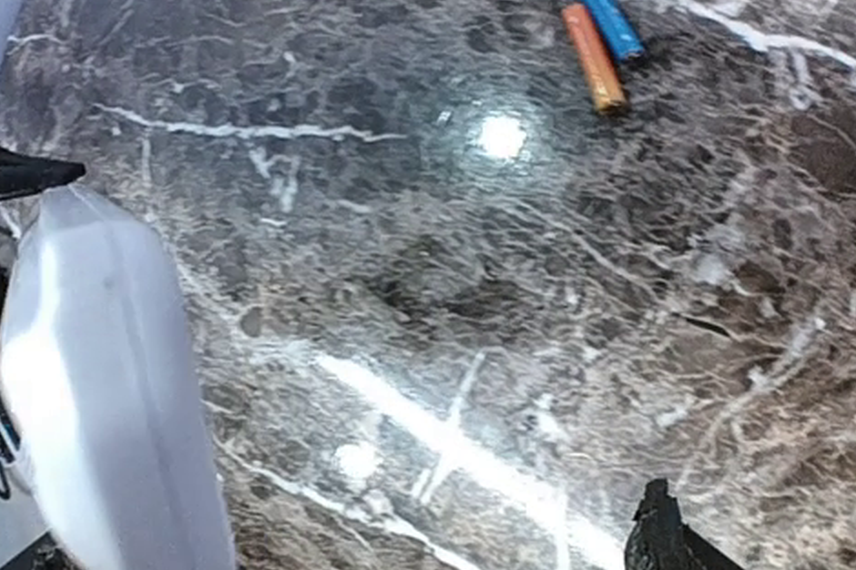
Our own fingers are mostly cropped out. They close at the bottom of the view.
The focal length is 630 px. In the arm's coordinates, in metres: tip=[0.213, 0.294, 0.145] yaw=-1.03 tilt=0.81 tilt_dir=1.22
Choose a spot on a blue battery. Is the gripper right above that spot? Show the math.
Blue battery: at (621, 39)
Spot straight below the gripper: (366, 553)
Gap right in the image: about 0.026 m
Gap up in the image: about 0.138 m
Image right, in the arm's axes = (cos(yaw), sin(yaw)) = (cos(-1.03), sin(-1.03)) = (0.515, -0.857)
Image up, in the arm's axes = (-sin(yaw), cos(yaw)) = (0.857, 0.515)
Move = gap right * image right + gap up * image up = 0.026 * (0.515, -0.857) + 0.138 * (0.857, 0.515) = (0.132, 0.049) m
New position = tip + move = (0.213, 0.294) + (0.132, 0.049) = (0.345, 0.343) m
Length of the move = sqrt(0.132^2 + 0.049^2) = 0.141 m
Lined up (within 0.02 m)? 0.141 >= 0.02, so no
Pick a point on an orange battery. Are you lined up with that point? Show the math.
Orange battery: at (609, 99)
Spot straight below the gripper: (366, 553)
Gap right in the image: about 0.018 m
Gap up in the image: about 0.117 m
Image right, in the arm's axes = (cos(yaw), sin(yaw)) = (cos(-1.03), sin(-1.03)) = (0.515, -0.857)
Image up, in the arm's axes = (-sin(yaw), cos(yaw)) = (0.857, 0.515)
Move = gap right * image right + gap up * image up = 0.018 * (0.515, -0.857) + 0.117 * (0.857, 0.515) = (0.110, 0.045) m
New position = tip + move = (0.213, 0.294) + (0.110, 0.045) = (0.323, 0.339) m
Length of the move = sqrt(0.110^2 + 0.045^2) = 0.119 m
Lined up (within 0.02 m)? 0.119 >= 0.02, so no
